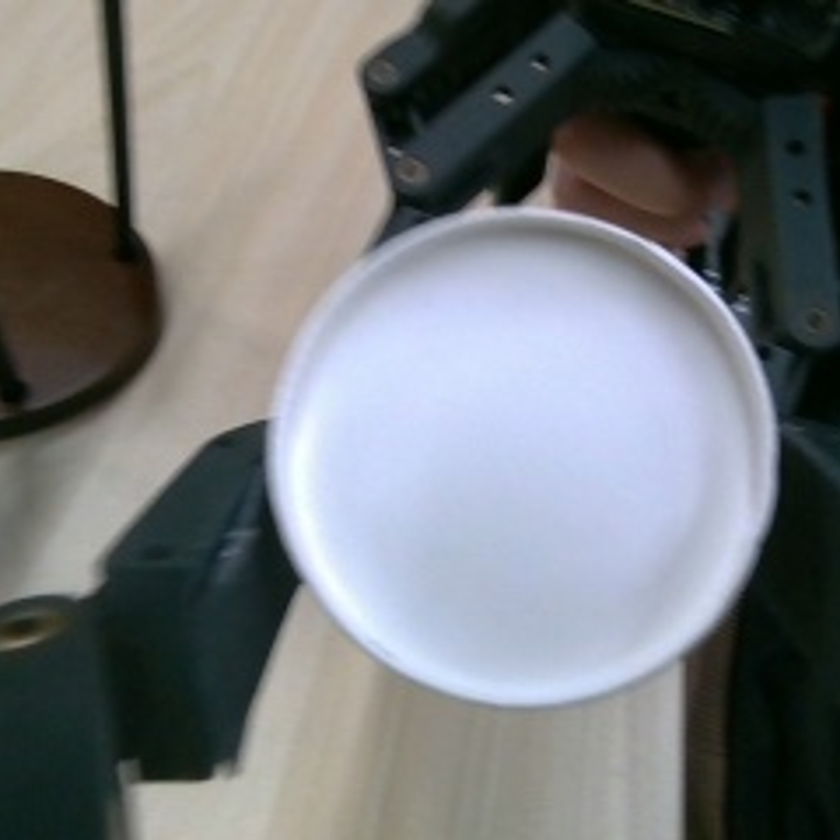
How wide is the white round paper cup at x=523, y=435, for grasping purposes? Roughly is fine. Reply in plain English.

58 mm, roughly.

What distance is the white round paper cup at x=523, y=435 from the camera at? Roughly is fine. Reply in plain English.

About 91 mm.

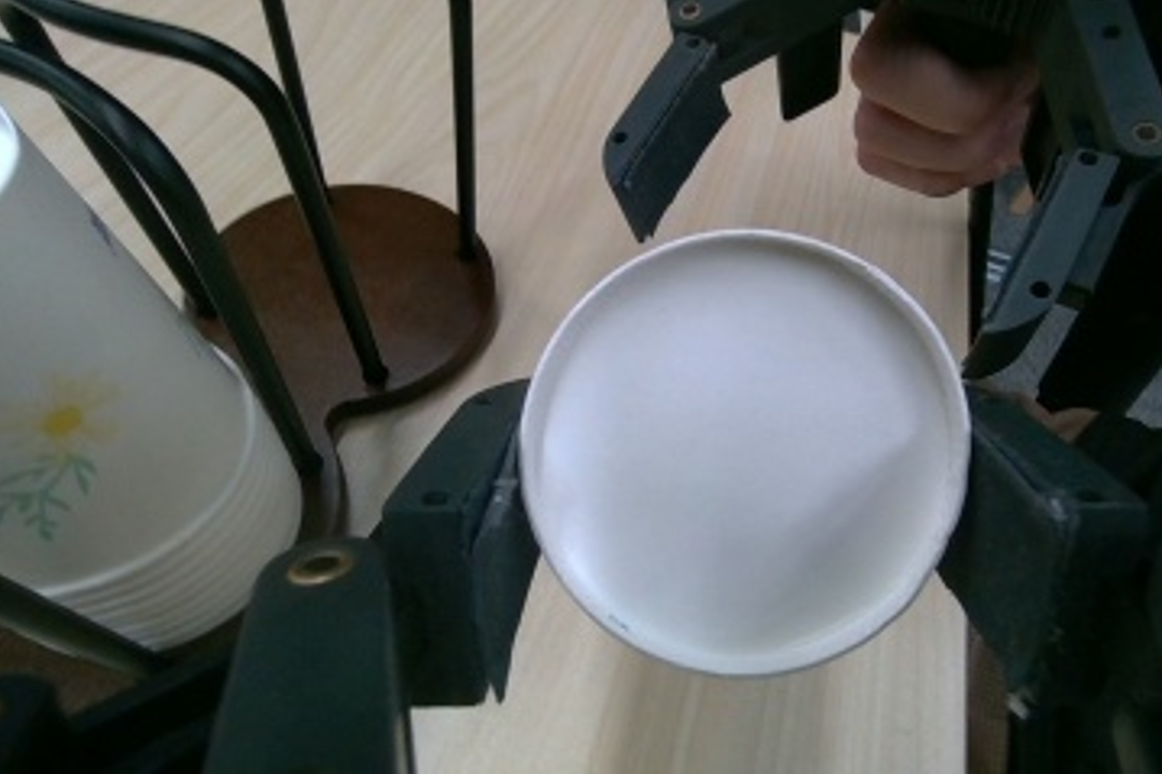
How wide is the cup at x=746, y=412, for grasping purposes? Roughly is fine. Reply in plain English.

53 mm, roughly.

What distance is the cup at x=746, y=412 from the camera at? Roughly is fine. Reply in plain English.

About 86 mm.

